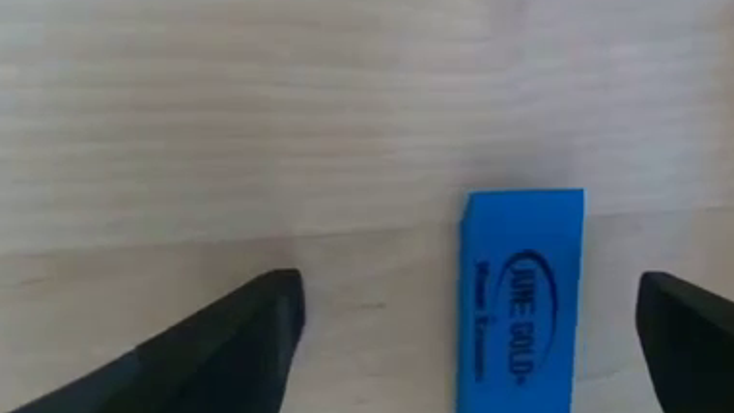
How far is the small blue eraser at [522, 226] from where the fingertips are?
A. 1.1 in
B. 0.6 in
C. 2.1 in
B
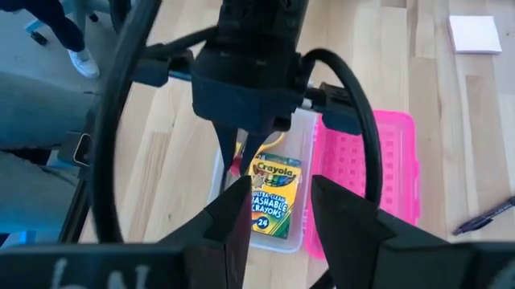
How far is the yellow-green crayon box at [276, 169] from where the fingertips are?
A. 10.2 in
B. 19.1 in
A
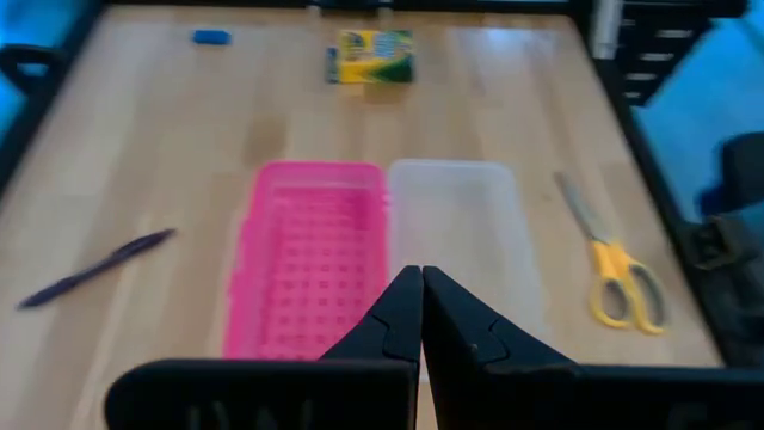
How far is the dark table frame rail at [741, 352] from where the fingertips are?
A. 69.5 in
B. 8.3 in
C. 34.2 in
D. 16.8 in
D
